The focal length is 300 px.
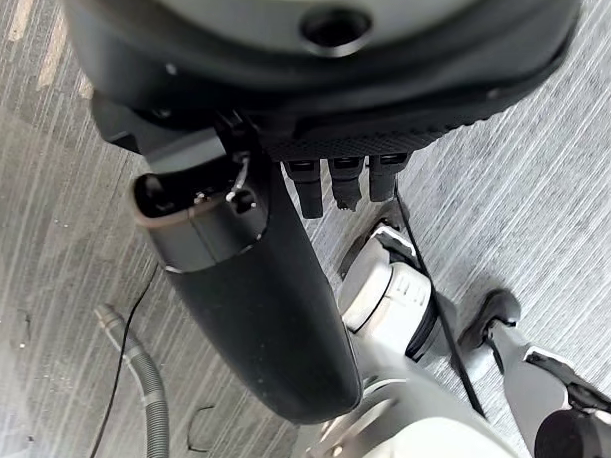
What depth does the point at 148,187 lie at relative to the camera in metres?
0.064

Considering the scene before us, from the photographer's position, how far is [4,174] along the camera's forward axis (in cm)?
73.8

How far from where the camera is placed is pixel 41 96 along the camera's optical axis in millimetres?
675

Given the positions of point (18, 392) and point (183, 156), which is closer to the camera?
point (183, 156)

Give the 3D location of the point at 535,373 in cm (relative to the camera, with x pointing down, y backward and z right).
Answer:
(19.2, -39.0, 30.5)

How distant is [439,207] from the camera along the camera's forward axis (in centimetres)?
59.2

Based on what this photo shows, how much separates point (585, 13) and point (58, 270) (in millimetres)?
1221

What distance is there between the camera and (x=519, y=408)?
15.03 inches

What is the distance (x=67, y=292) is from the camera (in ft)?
2.557

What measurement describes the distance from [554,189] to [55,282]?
1146 mm

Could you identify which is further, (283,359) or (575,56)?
(575,56)

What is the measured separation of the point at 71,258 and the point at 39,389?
1.558ft

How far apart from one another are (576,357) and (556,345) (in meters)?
0.048

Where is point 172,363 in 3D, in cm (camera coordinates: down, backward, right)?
(34.3, -76.3, -33.8)

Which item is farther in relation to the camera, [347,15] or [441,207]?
[441,207]

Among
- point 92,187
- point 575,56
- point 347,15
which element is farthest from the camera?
point 92,187

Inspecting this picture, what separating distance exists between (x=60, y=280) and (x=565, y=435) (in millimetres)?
1013

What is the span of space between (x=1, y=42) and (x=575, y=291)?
1.315m

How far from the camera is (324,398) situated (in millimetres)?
86

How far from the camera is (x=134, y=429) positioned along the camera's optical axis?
33.65 inches

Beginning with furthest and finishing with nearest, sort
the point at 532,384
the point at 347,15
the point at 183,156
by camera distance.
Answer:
the point at 532,384, the point at 183,156, the point at 347,15

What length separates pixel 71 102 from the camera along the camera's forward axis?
0.662m

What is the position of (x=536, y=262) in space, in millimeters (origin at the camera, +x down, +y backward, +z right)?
(66, -582, 451)
